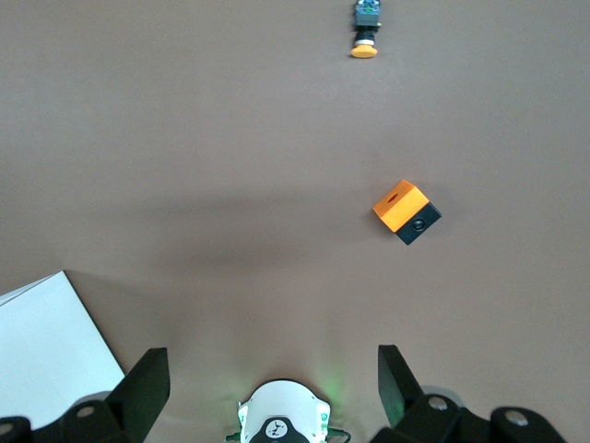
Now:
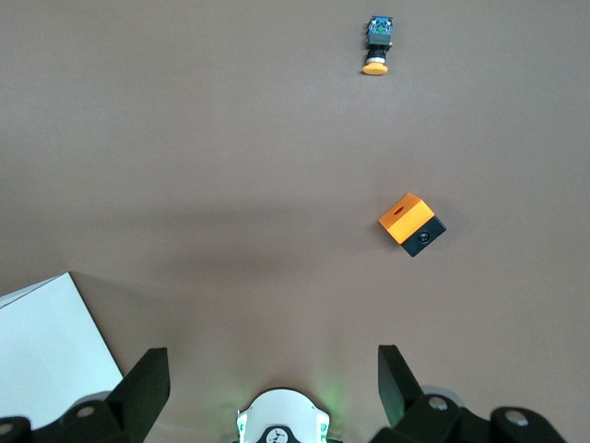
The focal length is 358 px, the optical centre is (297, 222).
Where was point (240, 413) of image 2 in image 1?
[241, 404]
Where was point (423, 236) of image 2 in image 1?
[418, 224]
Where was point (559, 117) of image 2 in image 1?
[557, 95]
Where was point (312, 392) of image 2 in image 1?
[312, 382]
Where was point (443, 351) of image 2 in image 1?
[443, 338]
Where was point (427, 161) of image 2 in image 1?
[421, 145]
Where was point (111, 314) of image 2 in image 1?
[108, 311]
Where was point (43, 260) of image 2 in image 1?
[38, 260]
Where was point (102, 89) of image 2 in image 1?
[85, 84]
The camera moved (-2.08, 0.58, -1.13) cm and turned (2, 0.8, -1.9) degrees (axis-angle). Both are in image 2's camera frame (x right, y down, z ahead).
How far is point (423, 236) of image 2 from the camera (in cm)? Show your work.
Same point in image 1: (418, 224)
Lens distortion: small
Without the rotation = (418, 224) rotated by (-2, -0.8, 1.9) degrees = (412, 240)
Shift in x = 412 − 423 = -11 px
Pixels from centre = 412 − 297 = 115 px
Depth = (focal length × move right − pixels from centre × move ahead) ÷ shift = (358 × (-2.08) − 115 × (-1.13)) ÷ (-11) = (-744.64 − (-129.95)) ÷ (-11) = -614.69 ÷ (-11) = 55.9 cm
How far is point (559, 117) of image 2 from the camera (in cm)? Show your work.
Same point in image 1: (557, 95)
Lens distortion: small
Without the rotation = (557, 95) rotated by (-2, -0.8, 1.9) degrees = (550, 118)
Shift in x = 550 − 559 = -9 px, too small to triangulate
Depth by eye ≈ 58.5 cm
